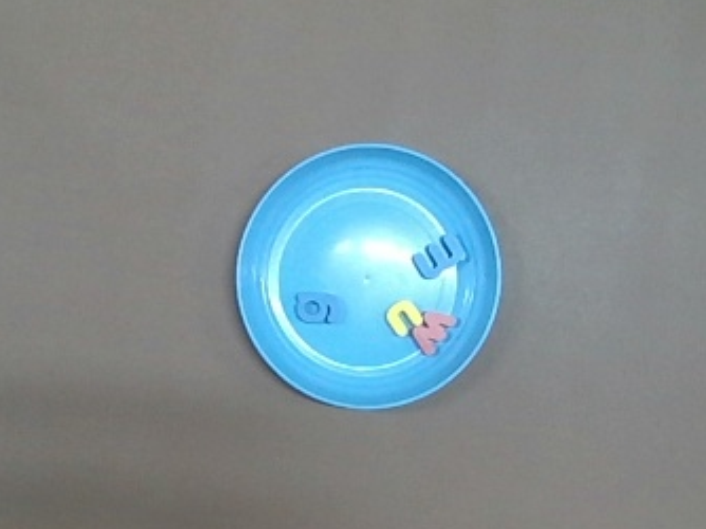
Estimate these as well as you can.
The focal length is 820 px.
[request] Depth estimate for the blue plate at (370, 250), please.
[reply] roughly 62.7 centimeters
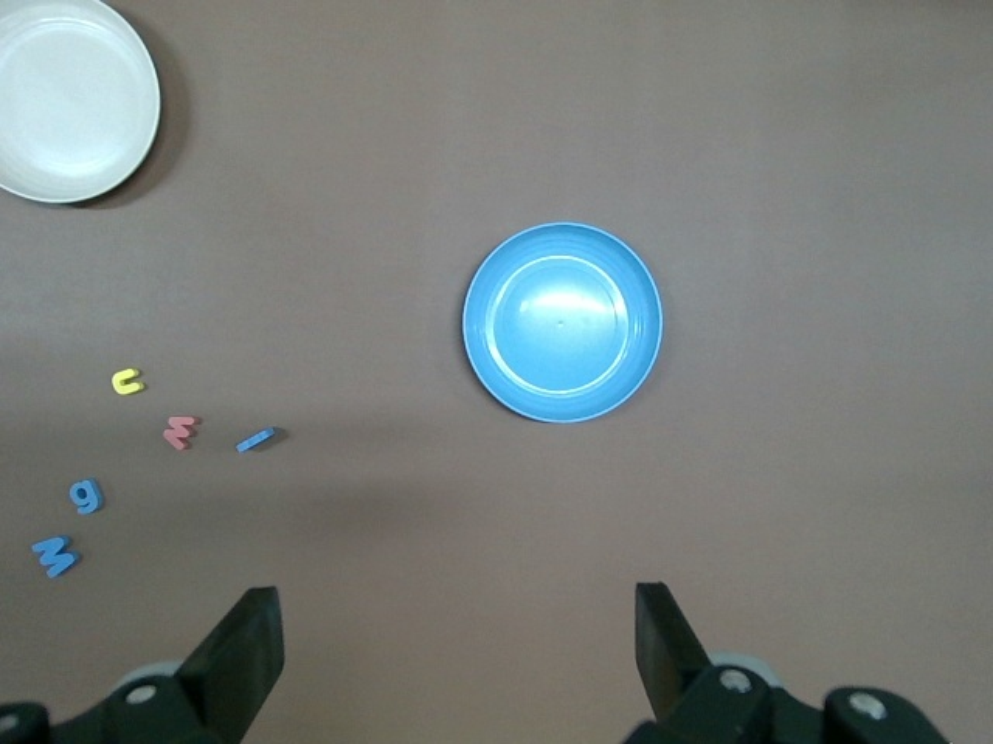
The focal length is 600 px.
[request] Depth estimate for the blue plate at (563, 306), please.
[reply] roughly 60.9 centimeters
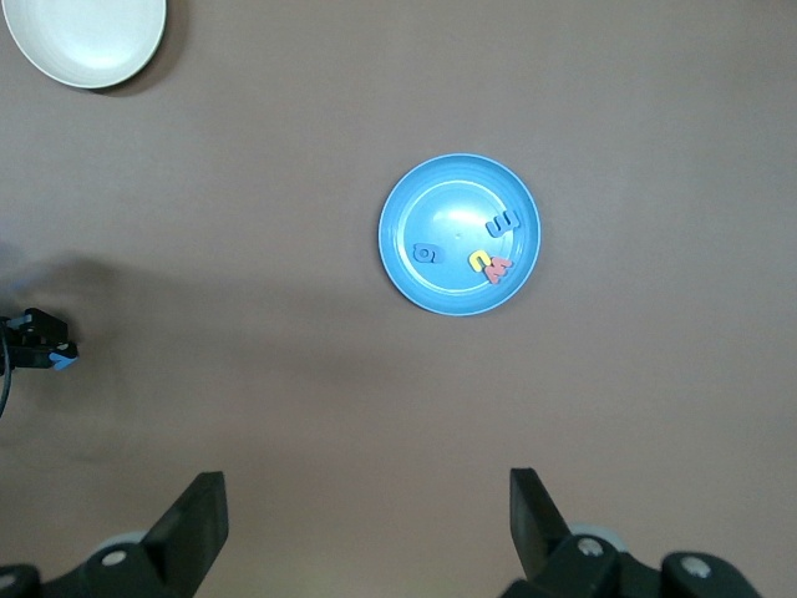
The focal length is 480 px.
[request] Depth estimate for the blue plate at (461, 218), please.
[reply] roughly 60.5 centimeters
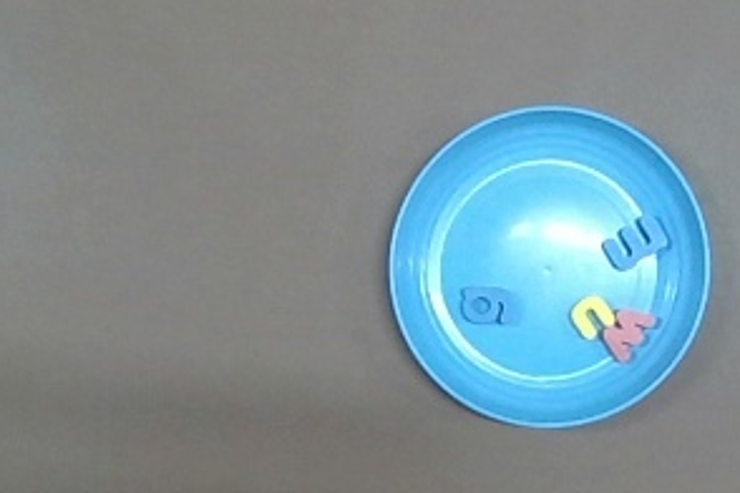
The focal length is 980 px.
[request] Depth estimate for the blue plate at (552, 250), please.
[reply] roughly 61.8 centimeters
